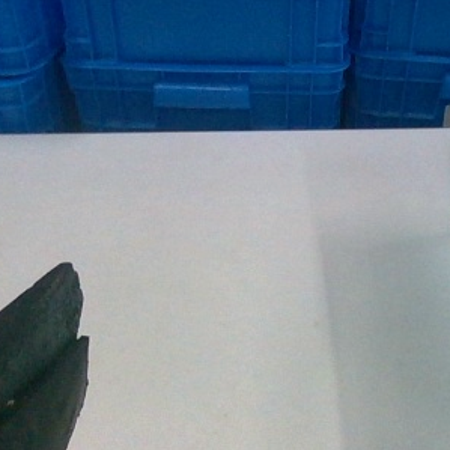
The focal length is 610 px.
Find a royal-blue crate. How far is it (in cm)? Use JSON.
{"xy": [122, 97], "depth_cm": 66.8}
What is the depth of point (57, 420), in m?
0.089
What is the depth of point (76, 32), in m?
0.632
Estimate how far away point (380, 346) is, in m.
0.392
